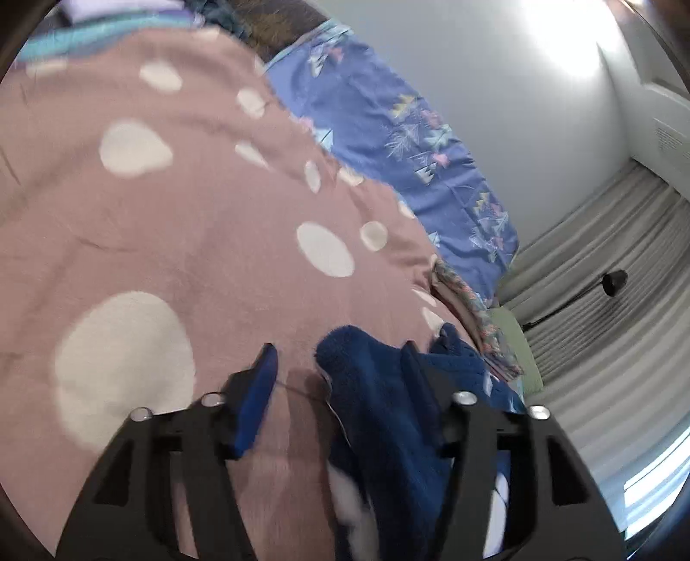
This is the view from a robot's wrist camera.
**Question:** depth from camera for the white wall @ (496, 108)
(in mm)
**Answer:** Around 929mm

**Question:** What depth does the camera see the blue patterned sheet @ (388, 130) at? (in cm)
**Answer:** Around 85.2cm

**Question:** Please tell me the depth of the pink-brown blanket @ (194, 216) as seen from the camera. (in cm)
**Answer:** Around 15.4cm

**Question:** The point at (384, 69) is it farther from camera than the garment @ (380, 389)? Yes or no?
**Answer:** Yes

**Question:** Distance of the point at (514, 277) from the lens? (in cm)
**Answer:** Around 152.2cm

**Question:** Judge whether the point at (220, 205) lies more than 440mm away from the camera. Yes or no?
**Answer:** No

